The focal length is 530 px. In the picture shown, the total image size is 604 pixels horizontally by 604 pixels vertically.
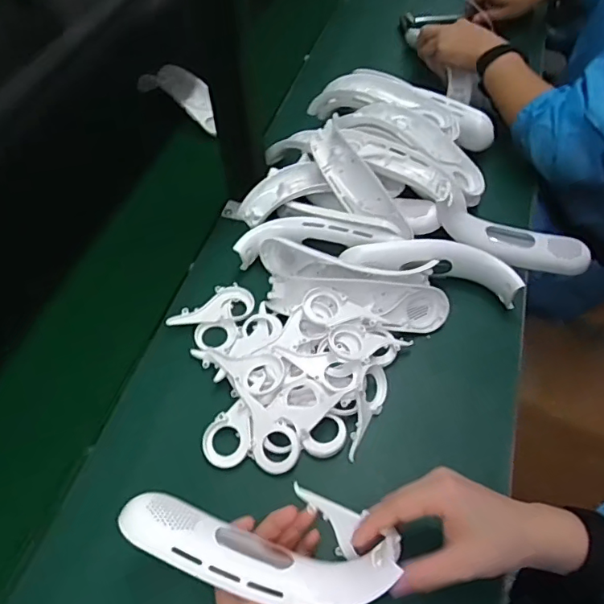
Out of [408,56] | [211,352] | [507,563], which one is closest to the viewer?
[507,563]

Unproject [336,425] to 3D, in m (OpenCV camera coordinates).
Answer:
(0.034, 0.121, 0.507)

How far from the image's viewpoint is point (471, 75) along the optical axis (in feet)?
2.728

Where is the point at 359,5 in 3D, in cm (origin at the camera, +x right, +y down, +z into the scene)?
(11.2, -57.6, 104.5)

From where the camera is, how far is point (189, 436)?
1.660 feet

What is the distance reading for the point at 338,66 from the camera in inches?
36.46

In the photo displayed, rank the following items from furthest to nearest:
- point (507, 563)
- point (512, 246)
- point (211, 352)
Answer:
point (512, 246) > point (211, 352) > point (507, 563)

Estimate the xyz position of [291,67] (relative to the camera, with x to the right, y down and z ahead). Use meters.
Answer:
(-0.018, -0.410, 0.941)

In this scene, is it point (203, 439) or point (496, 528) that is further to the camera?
point (203, 439)

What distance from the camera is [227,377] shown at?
540 millimetres

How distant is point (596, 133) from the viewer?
2.060ft

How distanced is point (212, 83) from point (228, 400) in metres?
0.345

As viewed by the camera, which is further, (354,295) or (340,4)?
(340,4)

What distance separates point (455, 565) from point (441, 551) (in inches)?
0.54

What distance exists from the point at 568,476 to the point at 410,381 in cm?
36.3

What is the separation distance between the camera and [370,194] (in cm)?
65.0

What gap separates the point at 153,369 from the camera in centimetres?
55.4

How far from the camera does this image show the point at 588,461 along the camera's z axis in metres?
0.699

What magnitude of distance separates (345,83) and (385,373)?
437 mm

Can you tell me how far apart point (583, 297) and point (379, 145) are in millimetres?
587

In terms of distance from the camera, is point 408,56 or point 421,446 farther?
point 408,56

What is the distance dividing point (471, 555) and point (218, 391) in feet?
0.936

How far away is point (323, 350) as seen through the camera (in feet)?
1.780
